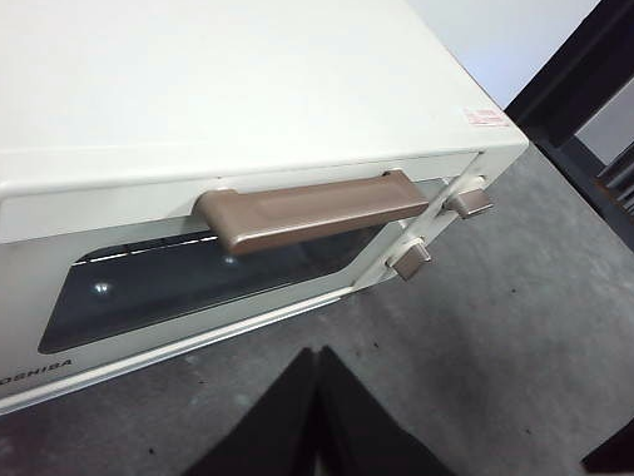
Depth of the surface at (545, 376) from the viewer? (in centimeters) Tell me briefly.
In this image, the depth of the surface at (545, 376) is roughly 59.9 cm.
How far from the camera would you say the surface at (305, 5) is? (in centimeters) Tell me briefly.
The depth of the surface at (305, 5) is 36.6 cm.
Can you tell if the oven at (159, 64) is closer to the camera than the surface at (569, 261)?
yes
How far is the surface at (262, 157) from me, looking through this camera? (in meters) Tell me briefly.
The depth of the surface at (262, 157) is 0.242 m.
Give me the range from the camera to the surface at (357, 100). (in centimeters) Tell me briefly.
The z-distance from the camera to the surface at (357, 100) is 31.8 cm.
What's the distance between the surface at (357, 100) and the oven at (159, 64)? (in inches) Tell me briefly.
The surface at (357, 100) and the oven at (159, 64) sit about 4.6 in from each other.
